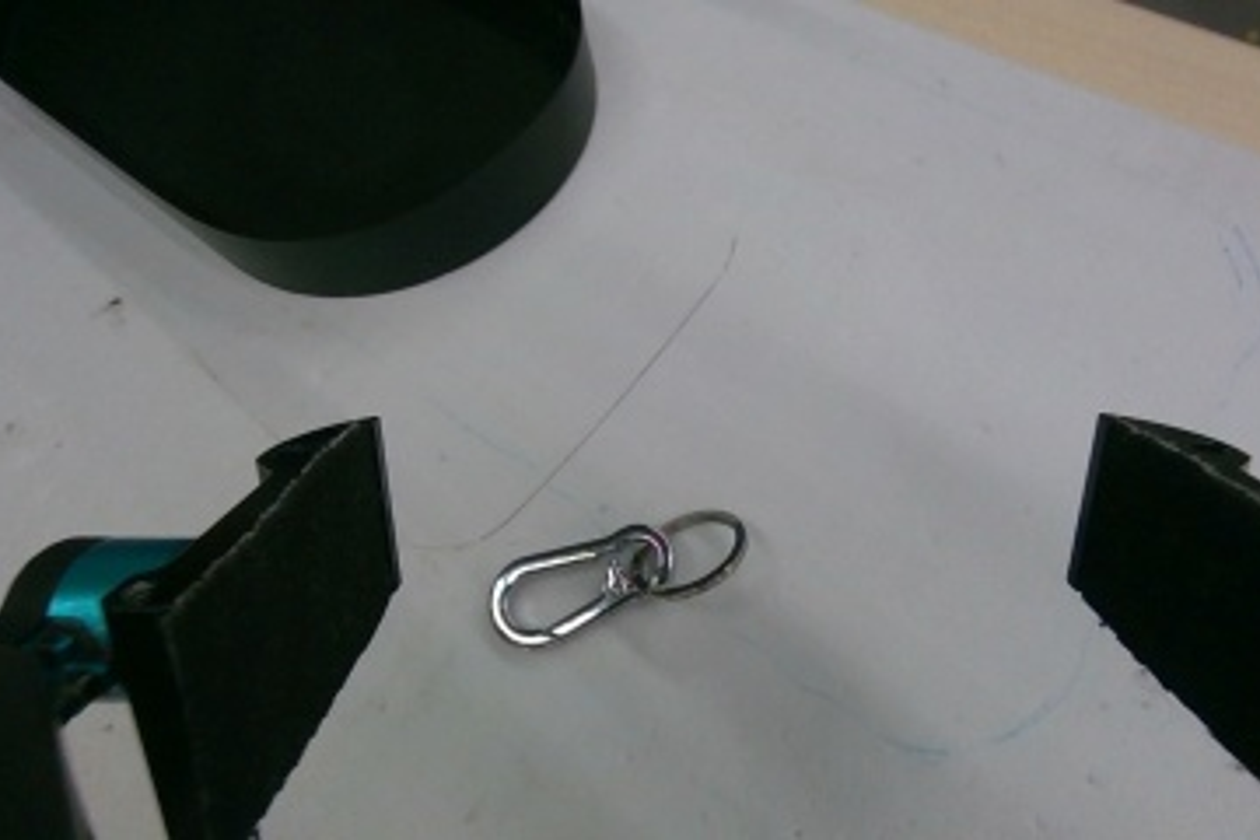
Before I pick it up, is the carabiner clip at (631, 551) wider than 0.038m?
No.
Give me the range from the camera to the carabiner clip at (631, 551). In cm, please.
19.2
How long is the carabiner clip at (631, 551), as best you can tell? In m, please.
0.049
